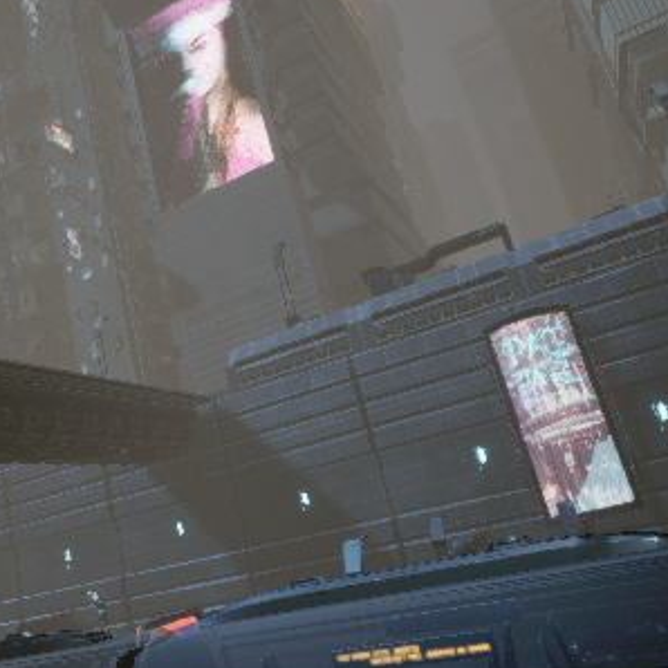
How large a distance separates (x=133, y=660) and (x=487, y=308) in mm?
19401

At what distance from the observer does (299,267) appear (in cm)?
4131

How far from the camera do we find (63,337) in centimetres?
5170

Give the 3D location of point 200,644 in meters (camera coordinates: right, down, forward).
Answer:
(-2.19, 4.99, 11.28)

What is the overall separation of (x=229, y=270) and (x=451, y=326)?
64.3 ft

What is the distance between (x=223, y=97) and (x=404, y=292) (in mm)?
45674

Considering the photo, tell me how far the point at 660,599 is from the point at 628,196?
4838 centimetres

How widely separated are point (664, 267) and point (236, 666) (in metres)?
20.5

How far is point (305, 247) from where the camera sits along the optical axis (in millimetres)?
41194

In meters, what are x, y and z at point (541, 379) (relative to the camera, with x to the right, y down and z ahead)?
(6.62, 1.54, 25.55)

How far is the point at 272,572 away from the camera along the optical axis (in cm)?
2720

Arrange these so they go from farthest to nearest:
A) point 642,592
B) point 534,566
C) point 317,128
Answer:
point 317,128 → point 642,592 → point 534,566

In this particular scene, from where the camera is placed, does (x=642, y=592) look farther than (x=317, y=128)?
No

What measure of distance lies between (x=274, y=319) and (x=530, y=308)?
18.4 meters

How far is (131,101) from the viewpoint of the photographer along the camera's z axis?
155 ft

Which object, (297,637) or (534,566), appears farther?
(297,637)

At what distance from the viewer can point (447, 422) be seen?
2608cm

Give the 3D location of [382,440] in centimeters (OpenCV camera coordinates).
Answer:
(153, 386, 2669)

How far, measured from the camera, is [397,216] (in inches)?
2100

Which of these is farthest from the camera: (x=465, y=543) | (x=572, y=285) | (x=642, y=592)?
(x=572, y=285)

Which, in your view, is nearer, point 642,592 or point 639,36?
point 642,592

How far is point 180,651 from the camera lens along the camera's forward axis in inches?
422

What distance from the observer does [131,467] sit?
3002cm
